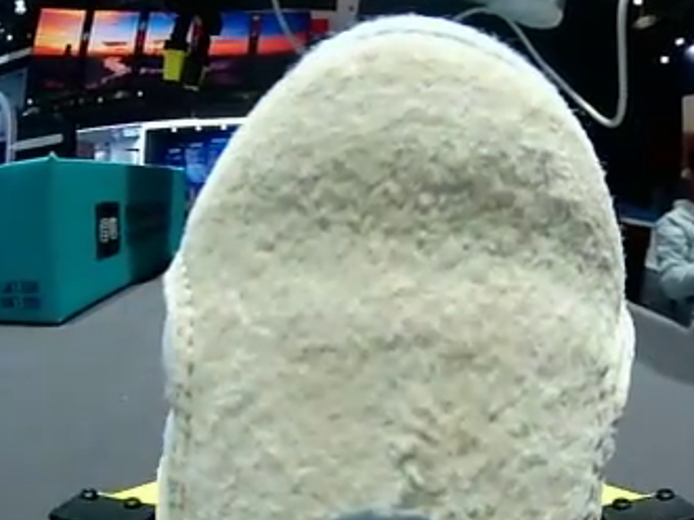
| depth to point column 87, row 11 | 446 centimeters. |
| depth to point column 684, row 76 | 311 centimeters. |
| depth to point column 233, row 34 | 511 centimeters. |
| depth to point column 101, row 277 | 40 centimeters. |
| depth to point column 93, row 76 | 478 centimeters. |
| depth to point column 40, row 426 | 17 centimeters. |
